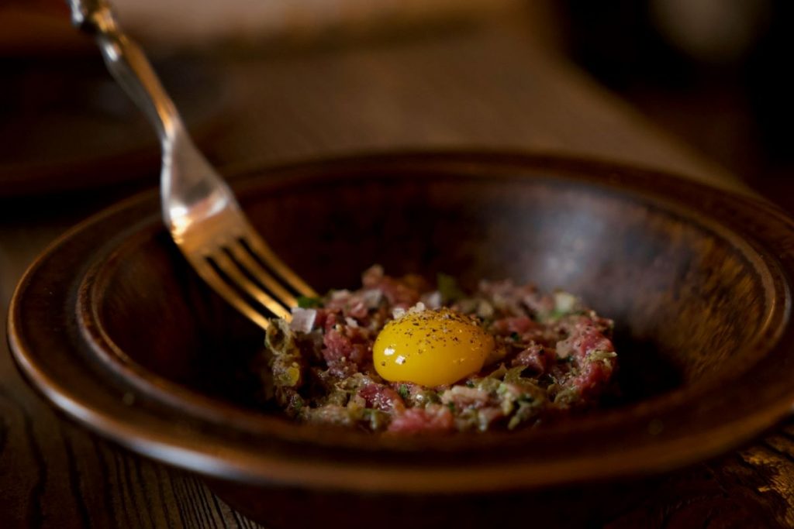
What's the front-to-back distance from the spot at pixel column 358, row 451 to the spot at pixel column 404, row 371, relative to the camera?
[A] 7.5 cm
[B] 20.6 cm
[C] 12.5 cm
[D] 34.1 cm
A
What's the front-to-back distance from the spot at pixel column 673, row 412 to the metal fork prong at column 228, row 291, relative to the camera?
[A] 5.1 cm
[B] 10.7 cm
B
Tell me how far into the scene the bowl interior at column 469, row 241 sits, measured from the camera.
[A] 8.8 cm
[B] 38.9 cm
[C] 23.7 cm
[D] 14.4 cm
B
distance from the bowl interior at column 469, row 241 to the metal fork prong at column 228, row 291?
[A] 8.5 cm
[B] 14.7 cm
A
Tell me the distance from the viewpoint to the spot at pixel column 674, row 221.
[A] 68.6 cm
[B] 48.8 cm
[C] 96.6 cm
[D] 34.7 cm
D
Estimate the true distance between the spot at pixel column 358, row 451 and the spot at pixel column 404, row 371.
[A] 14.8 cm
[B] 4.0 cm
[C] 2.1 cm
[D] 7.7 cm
D
